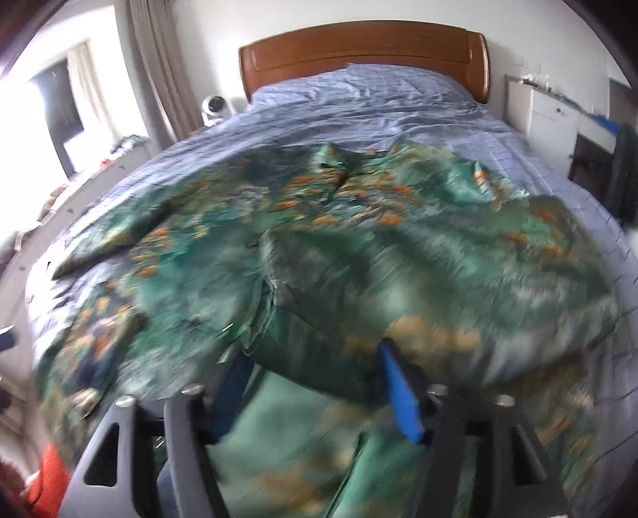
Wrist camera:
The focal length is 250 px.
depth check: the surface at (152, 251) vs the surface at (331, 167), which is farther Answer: the surface at (331, 167)
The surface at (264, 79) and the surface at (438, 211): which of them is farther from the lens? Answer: the surface at (264, 79)
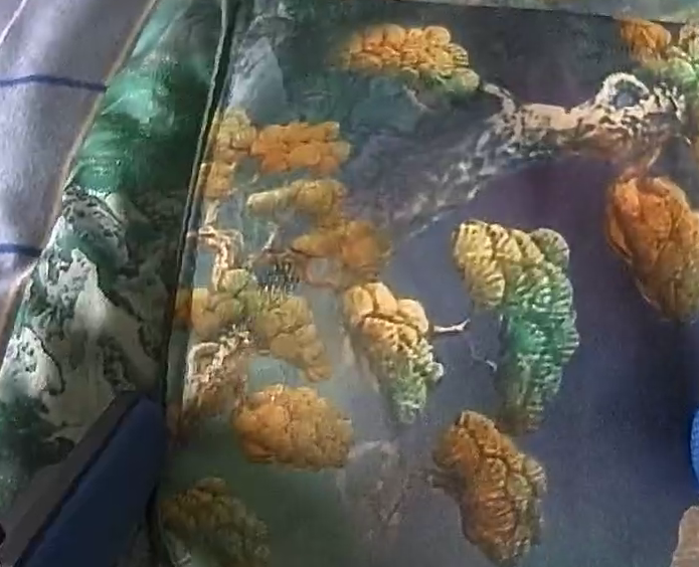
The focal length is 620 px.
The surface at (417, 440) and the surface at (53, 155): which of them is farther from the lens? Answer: the surface at (53, 155)
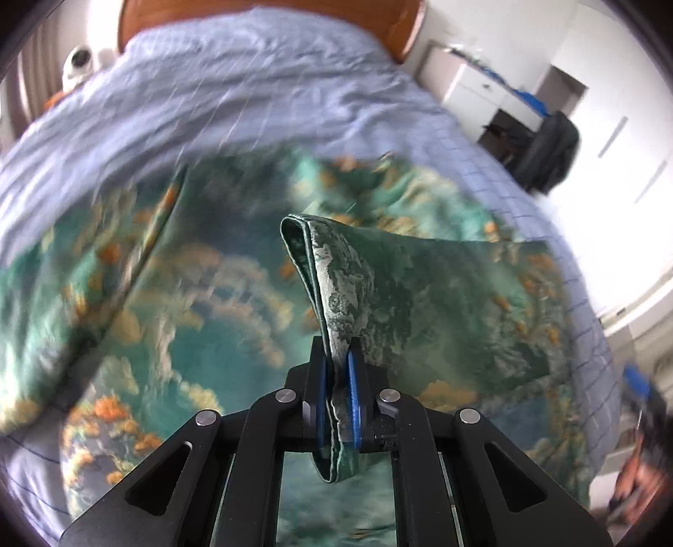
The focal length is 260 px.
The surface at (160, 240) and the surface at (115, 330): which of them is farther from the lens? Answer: the surface at (160, 240)
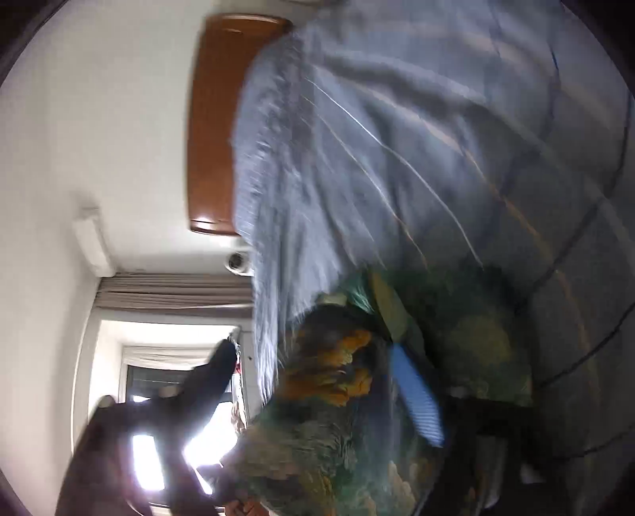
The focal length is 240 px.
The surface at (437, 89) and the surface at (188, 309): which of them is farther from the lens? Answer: the surface at (188, 309)
